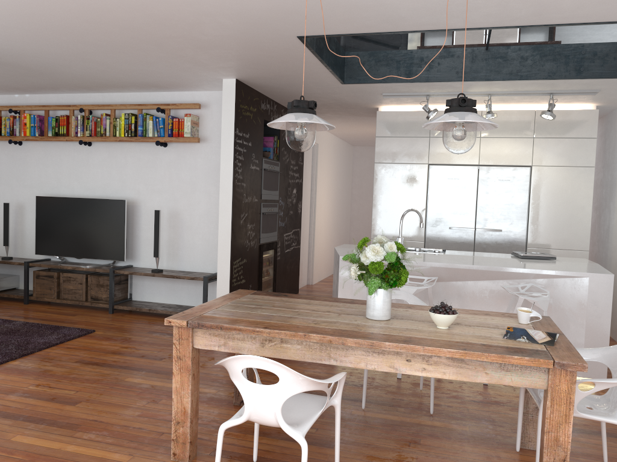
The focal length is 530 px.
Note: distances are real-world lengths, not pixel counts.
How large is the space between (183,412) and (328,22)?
253 centimetres

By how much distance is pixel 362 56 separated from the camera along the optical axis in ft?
17.0

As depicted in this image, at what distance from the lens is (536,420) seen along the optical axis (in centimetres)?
297

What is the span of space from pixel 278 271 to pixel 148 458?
4157mm

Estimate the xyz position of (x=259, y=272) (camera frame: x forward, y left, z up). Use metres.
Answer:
(6.11, 0.55, -0.47)

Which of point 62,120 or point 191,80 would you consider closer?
point 191,80

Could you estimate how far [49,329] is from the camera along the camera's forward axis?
5066 mm

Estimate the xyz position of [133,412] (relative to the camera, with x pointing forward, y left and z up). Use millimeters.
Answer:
(3283, 1076, -1116)

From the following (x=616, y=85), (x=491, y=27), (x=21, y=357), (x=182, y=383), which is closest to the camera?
(x=182, y=383)

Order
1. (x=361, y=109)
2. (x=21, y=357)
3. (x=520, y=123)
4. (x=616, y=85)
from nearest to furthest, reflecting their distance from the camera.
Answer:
1. (x=21, y=357)
2. (x=616, y=85)
3. (x=520, y=123)
4. (x=361, y=109)

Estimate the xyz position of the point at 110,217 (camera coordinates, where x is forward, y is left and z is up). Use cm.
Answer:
(609, 225, 15)

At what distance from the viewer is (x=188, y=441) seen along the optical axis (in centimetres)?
268

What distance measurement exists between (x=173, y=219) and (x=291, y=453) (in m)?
3.81

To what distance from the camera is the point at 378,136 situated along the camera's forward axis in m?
6.39

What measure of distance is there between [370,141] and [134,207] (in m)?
5.20

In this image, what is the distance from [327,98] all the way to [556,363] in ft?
14.6

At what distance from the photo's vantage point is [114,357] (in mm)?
4362

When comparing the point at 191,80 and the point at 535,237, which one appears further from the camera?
the point at 535,237

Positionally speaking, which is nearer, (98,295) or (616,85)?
(616,85)

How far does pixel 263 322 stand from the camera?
2.63 metres

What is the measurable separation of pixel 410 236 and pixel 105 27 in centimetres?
398

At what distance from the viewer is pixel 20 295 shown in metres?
6.32

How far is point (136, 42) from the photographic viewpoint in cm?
411
